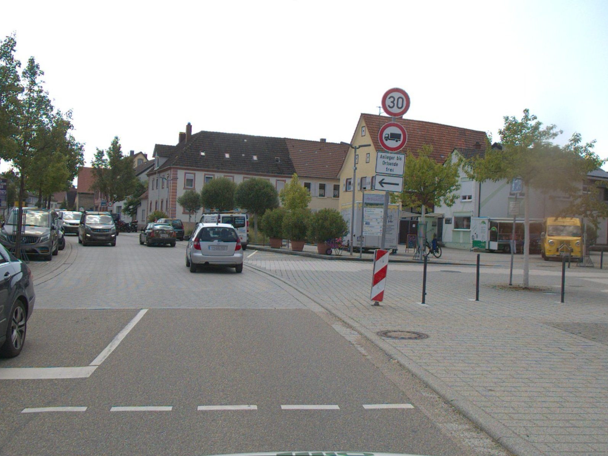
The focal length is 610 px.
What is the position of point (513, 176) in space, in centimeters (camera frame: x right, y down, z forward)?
(571, -134, 1687)

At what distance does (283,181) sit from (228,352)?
65961 millimetres

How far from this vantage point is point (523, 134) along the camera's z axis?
650 inches

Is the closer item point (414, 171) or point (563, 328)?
point (563, 328)

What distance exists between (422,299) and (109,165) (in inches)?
2406

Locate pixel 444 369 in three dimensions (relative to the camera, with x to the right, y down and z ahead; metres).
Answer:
(1.54, 1.47, 6.74)

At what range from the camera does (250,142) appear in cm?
7513

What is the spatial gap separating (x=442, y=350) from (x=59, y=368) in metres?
4.53

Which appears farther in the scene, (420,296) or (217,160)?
(217,160)

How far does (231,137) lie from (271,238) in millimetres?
41442

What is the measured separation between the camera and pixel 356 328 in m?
9.31

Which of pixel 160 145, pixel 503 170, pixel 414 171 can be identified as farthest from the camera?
pixel 160 145

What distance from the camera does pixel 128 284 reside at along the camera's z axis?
1600 cm

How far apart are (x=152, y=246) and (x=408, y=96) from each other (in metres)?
27.2

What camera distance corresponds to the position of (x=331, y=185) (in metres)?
75.4

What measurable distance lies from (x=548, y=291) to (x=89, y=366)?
13652 millimetres

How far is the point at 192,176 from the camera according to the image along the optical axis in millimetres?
69474

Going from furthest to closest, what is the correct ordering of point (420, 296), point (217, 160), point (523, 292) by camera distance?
point (217, 160)
point (523, 292)
point (420, 296)

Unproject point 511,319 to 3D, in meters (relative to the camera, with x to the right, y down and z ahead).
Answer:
(3.63, 1.51, 10.79)

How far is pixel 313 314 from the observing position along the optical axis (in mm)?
10911

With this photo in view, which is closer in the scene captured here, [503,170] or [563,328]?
[563,328]

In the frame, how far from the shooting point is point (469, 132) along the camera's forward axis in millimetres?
70816

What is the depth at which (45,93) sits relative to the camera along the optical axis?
21.7m
